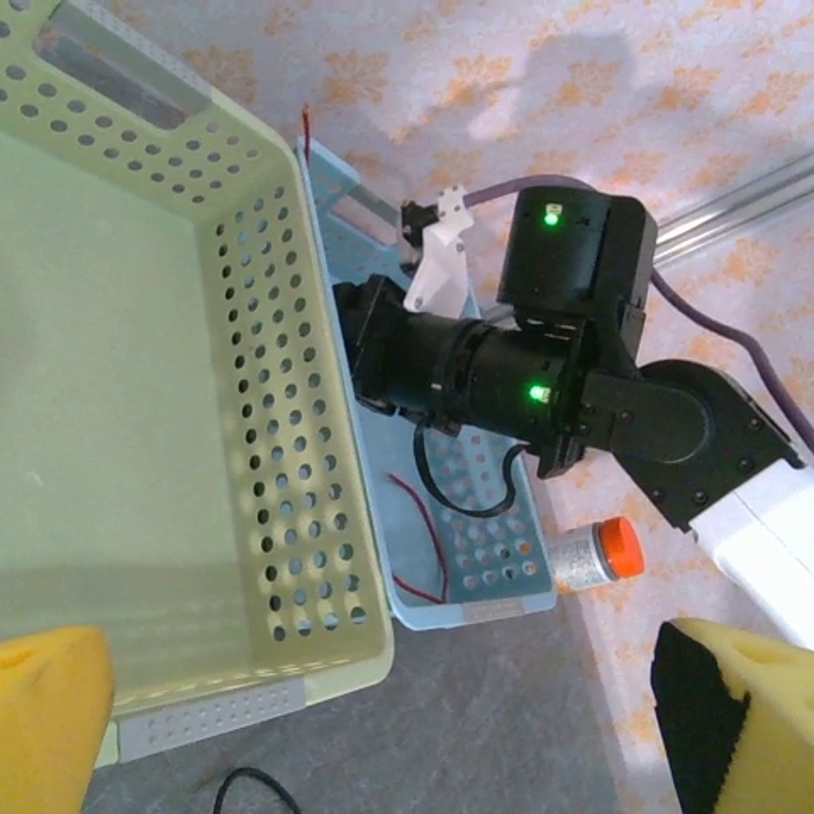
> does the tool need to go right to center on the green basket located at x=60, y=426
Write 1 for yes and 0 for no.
0
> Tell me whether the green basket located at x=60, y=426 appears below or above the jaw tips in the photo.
Above.
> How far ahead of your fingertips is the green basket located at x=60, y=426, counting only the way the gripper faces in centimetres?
Around 18.7 cm.
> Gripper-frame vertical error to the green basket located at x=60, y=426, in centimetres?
Down 6.2 cm.
